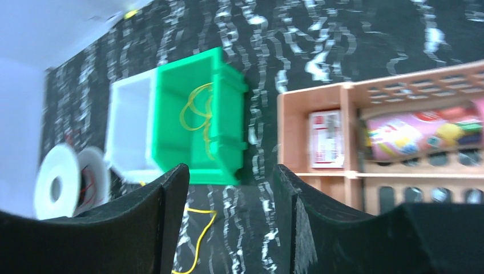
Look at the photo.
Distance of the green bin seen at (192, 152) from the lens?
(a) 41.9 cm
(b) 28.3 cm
a
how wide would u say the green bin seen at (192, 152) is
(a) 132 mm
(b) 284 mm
a
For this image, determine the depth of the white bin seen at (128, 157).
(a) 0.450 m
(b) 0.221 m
a
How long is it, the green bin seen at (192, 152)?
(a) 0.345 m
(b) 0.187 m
b
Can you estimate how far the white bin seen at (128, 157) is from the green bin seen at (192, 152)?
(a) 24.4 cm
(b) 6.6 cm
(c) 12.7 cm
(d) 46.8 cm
c
